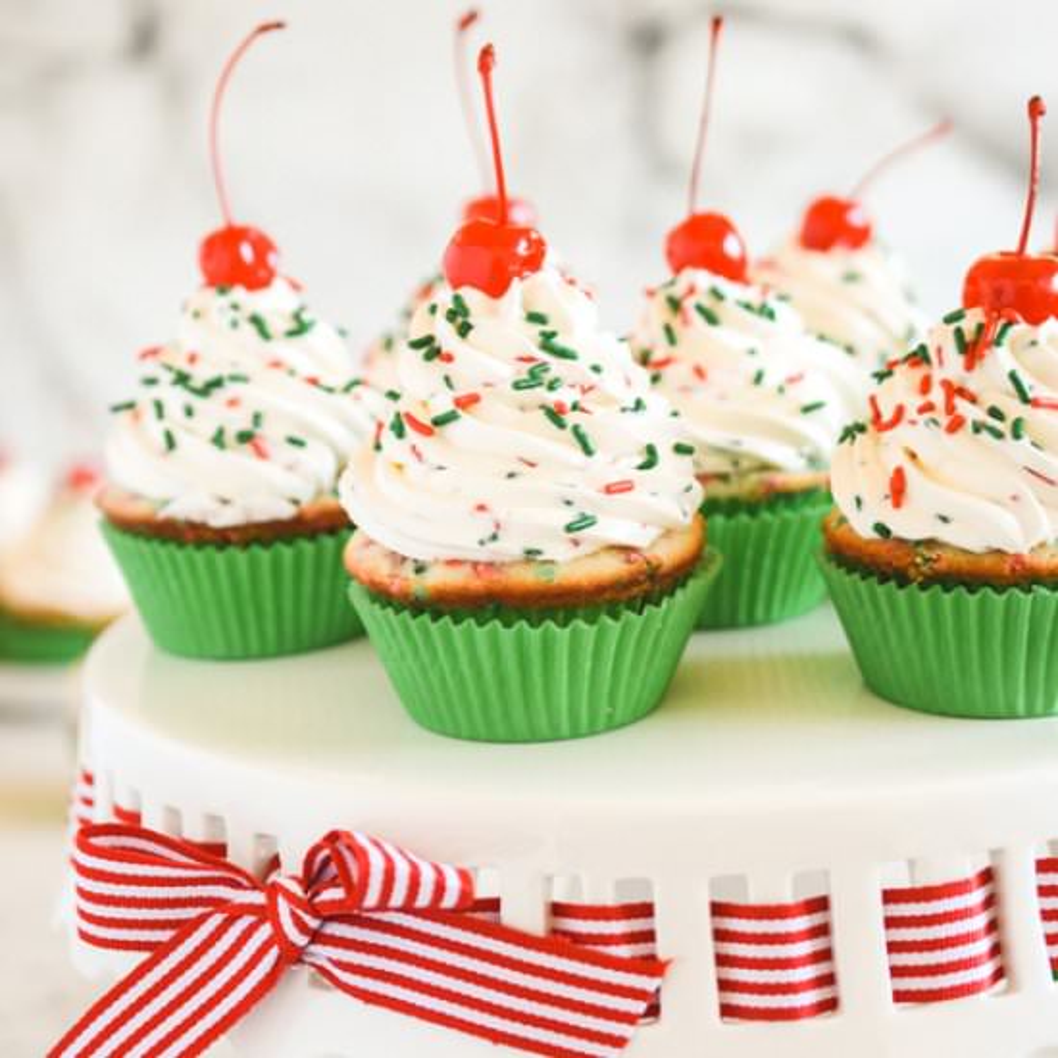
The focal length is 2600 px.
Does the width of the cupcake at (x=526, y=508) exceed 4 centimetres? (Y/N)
Y.

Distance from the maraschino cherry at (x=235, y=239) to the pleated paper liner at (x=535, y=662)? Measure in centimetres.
About 13.6 centimetres, straight-line.

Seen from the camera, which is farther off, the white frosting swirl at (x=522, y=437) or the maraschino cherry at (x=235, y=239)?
The maraschino cherry, it's more distant.

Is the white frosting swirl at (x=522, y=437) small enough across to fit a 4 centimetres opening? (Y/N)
N.

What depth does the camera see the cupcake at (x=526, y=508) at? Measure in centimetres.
That's 49.6 centimetres.

